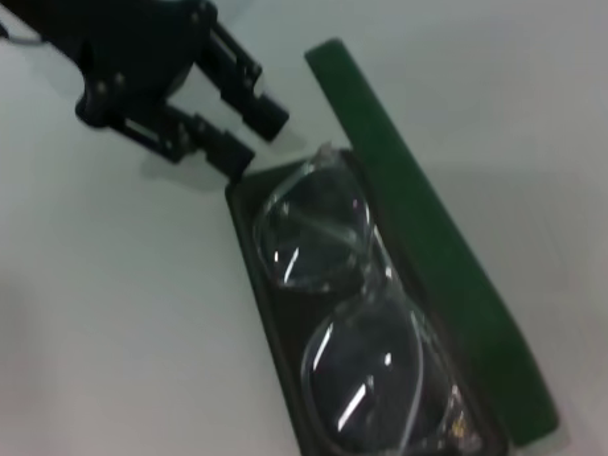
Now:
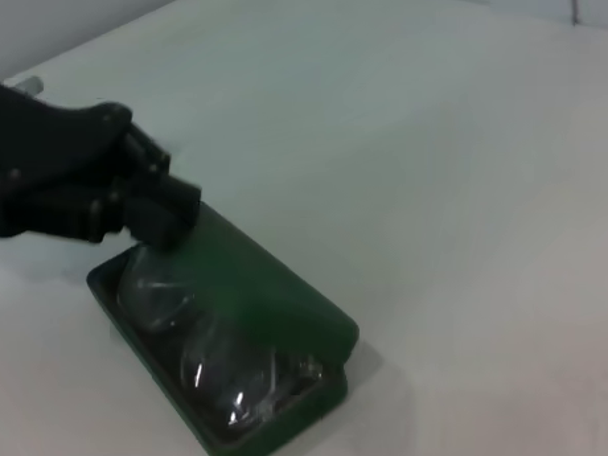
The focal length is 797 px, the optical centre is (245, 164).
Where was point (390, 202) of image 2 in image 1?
[599, 193]
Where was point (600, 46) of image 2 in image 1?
out of view
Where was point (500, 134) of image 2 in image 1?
out of view
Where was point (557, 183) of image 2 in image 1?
out of view
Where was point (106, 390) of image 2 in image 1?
[202, 354]
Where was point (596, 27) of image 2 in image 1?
out of view
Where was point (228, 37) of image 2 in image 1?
out of view
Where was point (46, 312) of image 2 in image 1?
[151, 218]
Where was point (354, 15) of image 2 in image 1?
out of view
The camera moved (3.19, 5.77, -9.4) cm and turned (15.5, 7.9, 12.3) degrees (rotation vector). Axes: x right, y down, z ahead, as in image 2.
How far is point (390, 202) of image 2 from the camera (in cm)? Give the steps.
Match in image 1: (599, 193)
Lens distortion: small
Without the rotation = (599, 193) rotated by (-15.5, -7.9, -12.3) degrees = (505, 343)
Shift in y = 343 − 202 = 141 px
Pixels from centre = 343 − 164 = 179 px
Depth = (focal length × move down − pixels from centre × move ahead) ÷ shift = (797 × 5.77 − 179 × (-9.4)) ÷ 141 = (4598.69 − (-1682.6)) ÷ 141 = 6281.29 ÷ 141 = 44.5 cm
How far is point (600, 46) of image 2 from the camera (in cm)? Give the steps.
Match in image 1: out of view, so can't triangulate
Estimated depth ≈ 53.0 cm
